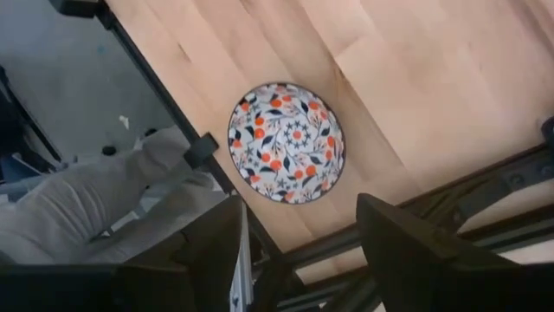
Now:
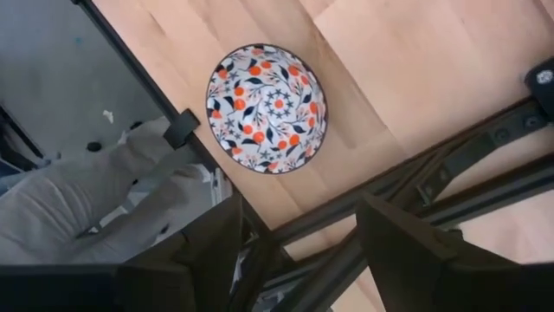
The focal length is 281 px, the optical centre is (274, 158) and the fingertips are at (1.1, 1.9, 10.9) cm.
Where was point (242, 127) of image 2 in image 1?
[261, 155]
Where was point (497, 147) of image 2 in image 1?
[511, 192]
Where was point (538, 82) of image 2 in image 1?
[553, 133]
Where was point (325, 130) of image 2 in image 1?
[342, 167]
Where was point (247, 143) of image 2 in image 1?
[264, 171]
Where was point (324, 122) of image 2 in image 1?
[342, 159]
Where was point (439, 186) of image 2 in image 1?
[452, 227]
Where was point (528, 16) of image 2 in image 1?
[546, 68]
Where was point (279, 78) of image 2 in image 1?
[298, 111]
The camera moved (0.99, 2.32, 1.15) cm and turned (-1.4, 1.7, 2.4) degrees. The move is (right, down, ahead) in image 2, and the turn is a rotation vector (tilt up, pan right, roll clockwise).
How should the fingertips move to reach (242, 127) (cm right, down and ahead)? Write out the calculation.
Same point in image 1: (261, 155)
Lens distortion: small
Without the rotation = (261, 155) rotated by (1.4, -1.7, -2.4) degrees = (252, 149)
Shift in y = 149 - 127 = 22 px
Pixels from centre = 149 - 158 = -9 px
Depth = (focal length * move down - pixels from centre * move ahead) / shift = (281 * 2.32 - (-9) * 1.15) / 22 = (651.92 - (-10.35)) / 22 = 662.27 / 22 = 30.1 cm
Right of the camera = (x - centre x) * depth / focal length = (242 - 274) * 30.1 / 281 = -3.4 cm
Down from the camera = (y - centre y) * depth / focal length = (127 - 158) * 30.1 / 281 = -3.3 cm
Offset = (right, down, depth) - fingertips = (-3.4, -3.3, 30.1) - (1.1, 1.9, 10.9) = (-4.5, -5.2, 19.2) cm
Between the fingers? no
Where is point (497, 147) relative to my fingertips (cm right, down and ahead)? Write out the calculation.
Same point in image 1: (511, 192)
Lens distortion: small
Without the rotation = (511, 192) rotated by (1.4, -1.7, -2.4) degrees = (498, 175)
Shift in y = 175 - 147 = 28 px
Pixels from centre = 175 - 158 = 17 px
Depth = (focal length * move down - pixels from centre * move ahead) / shift = (281 * 2.32 - 17 * 1.15) / 28 = (651.92 - 19.55) / 28 = 632.37 / 28 = 22.6 cm
Right of the camera ~ 18.2 cm
Down from the camera ~ -0.8 cm
Offset = (right, down, depth) - fingertips = (18.2, -0.8, 22.6) - (1.1, 1.9, 10.9) = (17.1, -2.7, 11.7) cm
Between the fingers? no
